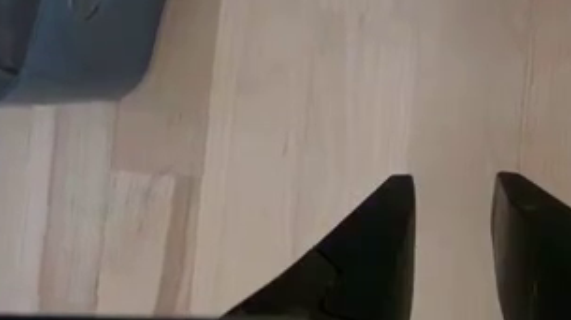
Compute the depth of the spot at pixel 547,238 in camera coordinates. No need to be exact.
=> around 74 millimeters
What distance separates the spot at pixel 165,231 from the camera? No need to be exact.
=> around 301 millimeters
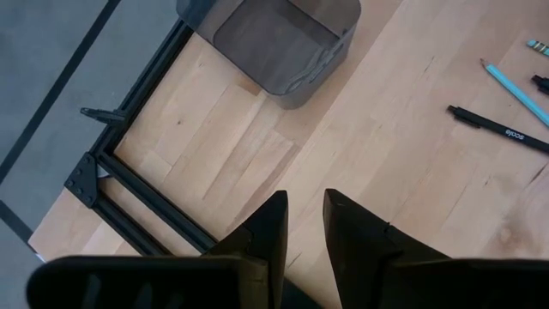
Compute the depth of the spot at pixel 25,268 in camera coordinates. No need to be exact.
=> around 1440 millimeters
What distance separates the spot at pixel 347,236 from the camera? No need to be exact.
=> around 72 millimeters
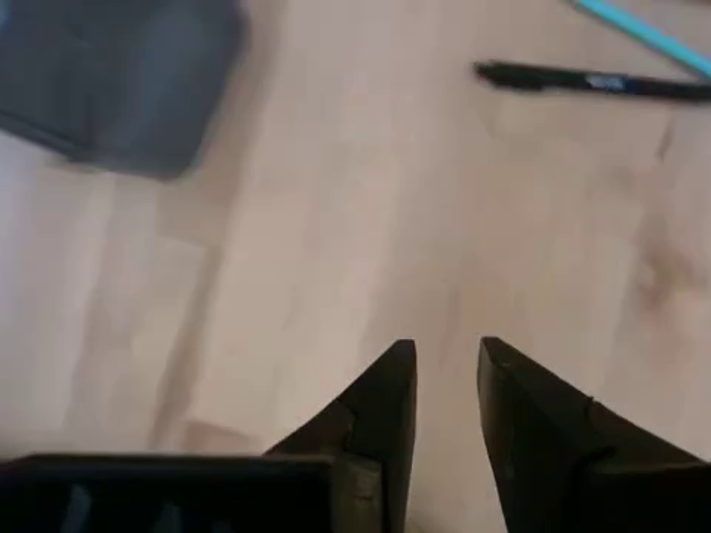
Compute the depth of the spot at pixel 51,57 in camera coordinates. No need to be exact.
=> around 315 millimeters
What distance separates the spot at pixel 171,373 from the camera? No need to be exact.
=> around 303 millimeters
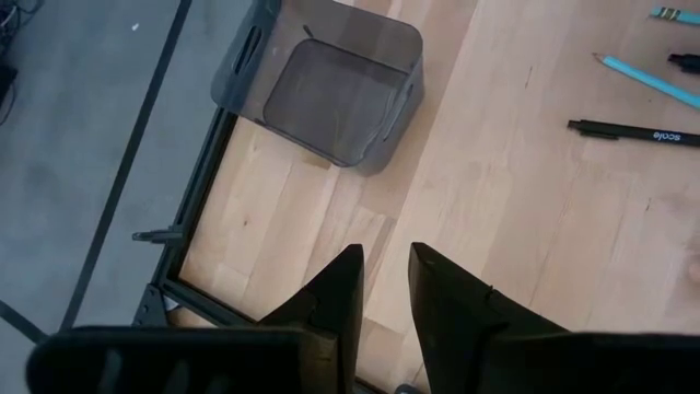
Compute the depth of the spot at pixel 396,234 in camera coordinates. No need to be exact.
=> around 364 millimeters
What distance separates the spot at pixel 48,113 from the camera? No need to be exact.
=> around 1830 millimeters
